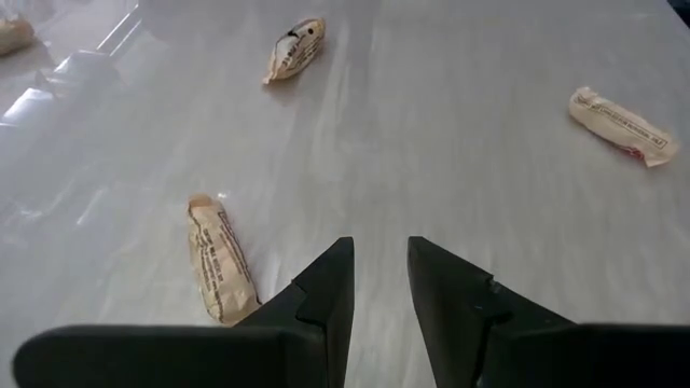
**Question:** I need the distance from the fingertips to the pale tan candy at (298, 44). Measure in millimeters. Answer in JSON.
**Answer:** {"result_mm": 222}

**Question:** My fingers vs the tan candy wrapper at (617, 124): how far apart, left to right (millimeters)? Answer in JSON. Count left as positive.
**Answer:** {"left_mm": -180}

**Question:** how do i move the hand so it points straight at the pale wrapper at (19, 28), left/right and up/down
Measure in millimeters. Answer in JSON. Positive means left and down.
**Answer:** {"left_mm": 267, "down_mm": -87}

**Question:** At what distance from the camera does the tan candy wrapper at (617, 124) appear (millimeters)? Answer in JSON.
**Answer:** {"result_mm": 245}

